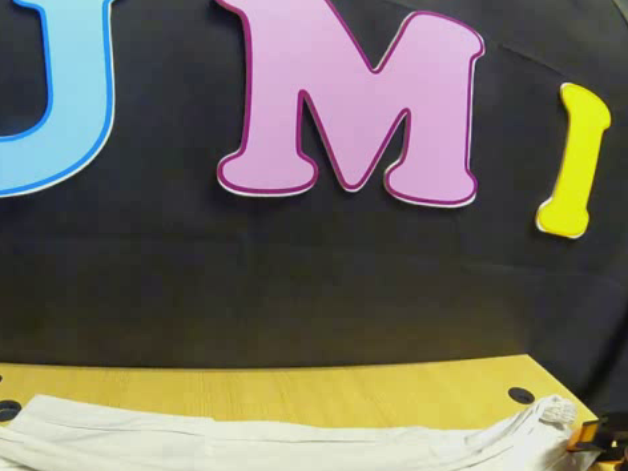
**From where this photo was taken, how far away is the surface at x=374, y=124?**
~50.4 centimetres

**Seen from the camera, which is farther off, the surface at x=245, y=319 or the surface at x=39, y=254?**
the surface at x=245, y=319

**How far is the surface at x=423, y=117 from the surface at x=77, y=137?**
~41.1 centimetres

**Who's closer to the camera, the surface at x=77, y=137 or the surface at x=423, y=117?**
the surface at x=77, y=137

